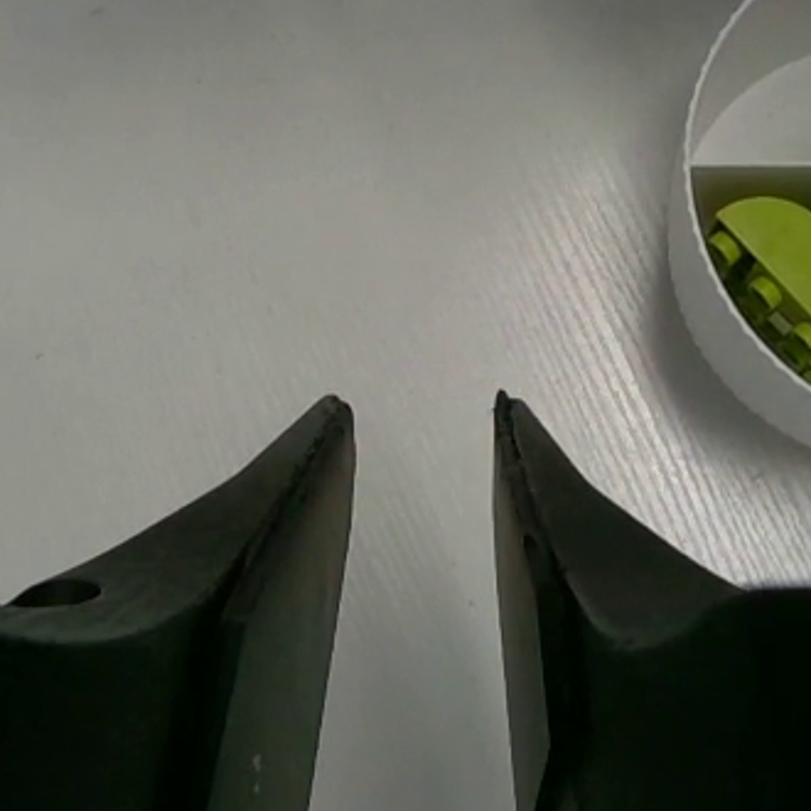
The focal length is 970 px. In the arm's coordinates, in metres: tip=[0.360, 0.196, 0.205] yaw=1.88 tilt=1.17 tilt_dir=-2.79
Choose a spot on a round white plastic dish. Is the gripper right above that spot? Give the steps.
Round white plastic dish: pixel (787, 121)
Where the gripper would land: (498, 512)
Error right in the image: about 0.100 m
Error up in the image: about 0.130 m
Image right, in the arm's axes = (cos(yaw), sin(yaw)) = (cos(1.88), sin(1.88)) = (-0.304, 0.953)
Image up, in the arm's axes = (-sin(yaw), cos(yaw)) = (-0.953, -0.304)
Move = error right * image right + error up * image up = 0.100 * (-0.304, 0.953) + 0.130 * (-0.953, -0.304) = (-0.154, 0.056) m
New position = tip + move = (0.360, 0.196) + (-0.154, 0.056) = (0.206, 0.252) m
Distance to move = sqrt((-0.154)^2 + 0.056^2) = 0.164 m
Lined up (within 0.02 m)? 0.164 >= 0.02, so no
